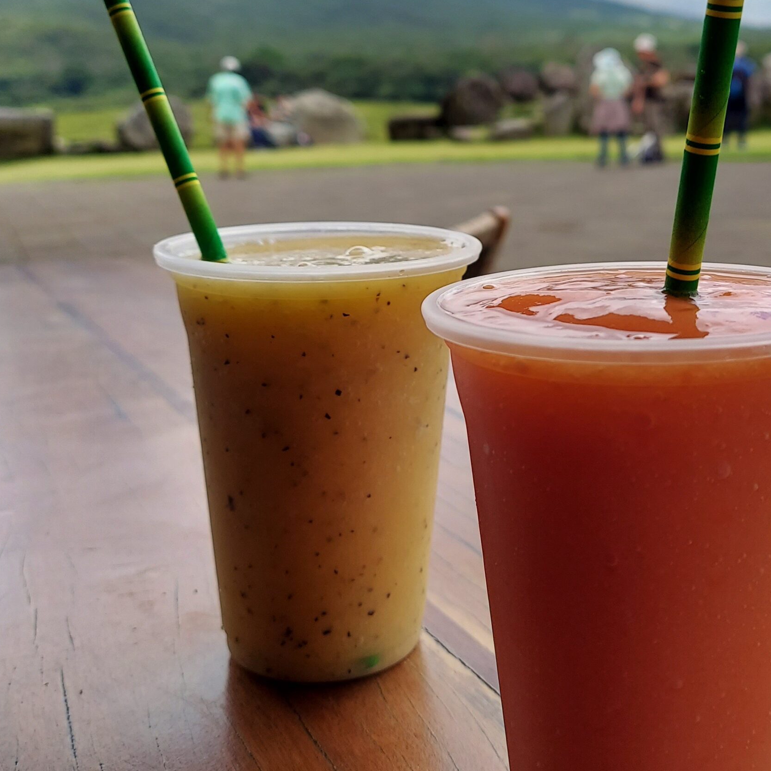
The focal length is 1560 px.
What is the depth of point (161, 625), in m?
0.444
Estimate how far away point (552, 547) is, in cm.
34.5
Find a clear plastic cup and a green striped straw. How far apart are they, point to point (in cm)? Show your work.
Clear plastic cup: at (318, 435), depth: about 42.5 cm
Green striped straw: at (717, 50), depth: about 33.7 cm
Gap across the image: about 13.4 cm
Depth gap = 42.5 - 33.7 = 8.8 cm
Total distance = sqrt(gap across the image^2 + depth gap^2) = sqrt(13.4^2 + 8.8^2) = 16.0 cm
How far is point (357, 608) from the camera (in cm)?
42.7
